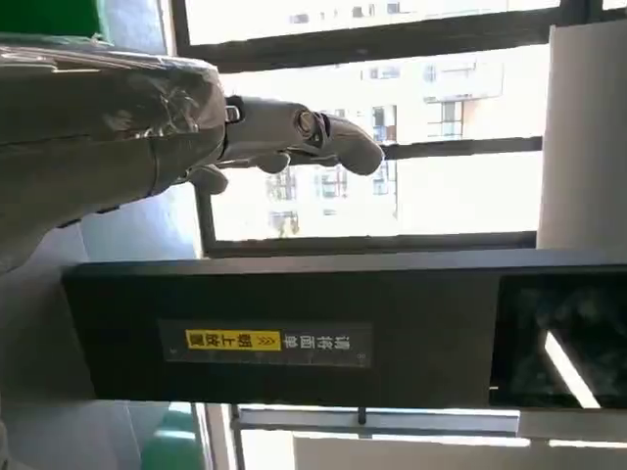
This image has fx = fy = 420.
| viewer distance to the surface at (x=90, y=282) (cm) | 39.9 |
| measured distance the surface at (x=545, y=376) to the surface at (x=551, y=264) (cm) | 10.6 |
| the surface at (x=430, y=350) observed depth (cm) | 38.4 |
